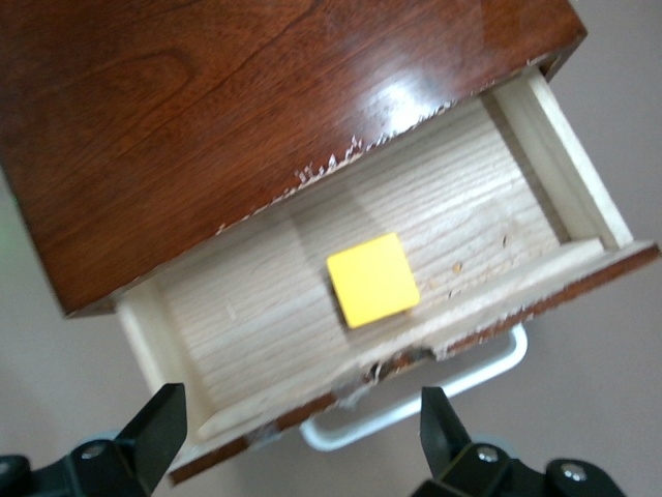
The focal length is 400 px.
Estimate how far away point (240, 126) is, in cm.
23.8
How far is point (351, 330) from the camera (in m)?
0.310
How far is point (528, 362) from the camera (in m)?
0.402
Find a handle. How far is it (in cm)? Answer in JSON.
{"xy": [323, 439], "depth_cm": 27.7}
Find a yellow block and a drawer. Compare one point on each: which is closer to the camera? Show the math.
Yellow block: at (370, 273), depth ~ 26.2 cm
Drawer: at (504, 216), depth ~ 30.4 cm
Compare the depths: 26.2 < 30.4
Closer: yellow block
